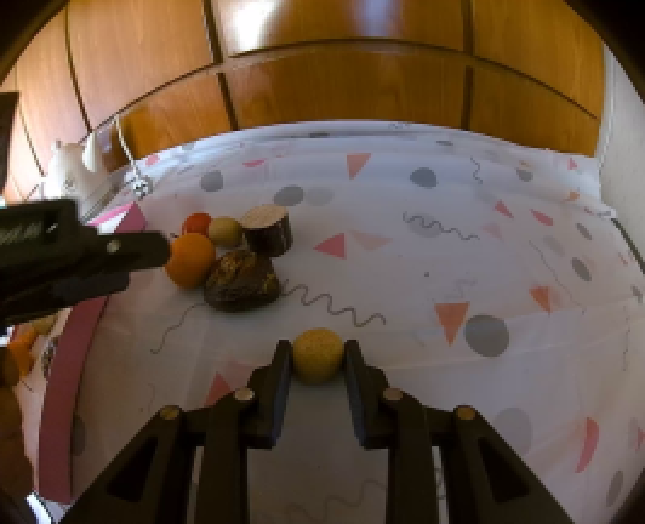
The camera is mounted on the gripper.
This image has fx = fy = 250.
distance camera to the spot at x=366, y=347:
4.9 inches
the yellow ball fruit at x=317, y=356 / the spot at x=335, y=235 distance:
4.1 inches
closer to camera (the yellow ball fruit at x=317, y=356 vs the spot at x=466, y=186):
the yellow ball fruit at x=317, y=356
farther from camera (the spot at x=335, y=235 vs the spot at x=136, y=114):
the spot at x=136, y=114
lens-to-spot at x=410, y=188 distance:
8.6 inches
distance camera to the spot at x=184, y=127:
13.3 inches
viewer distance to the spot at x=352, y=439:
3.7 inches
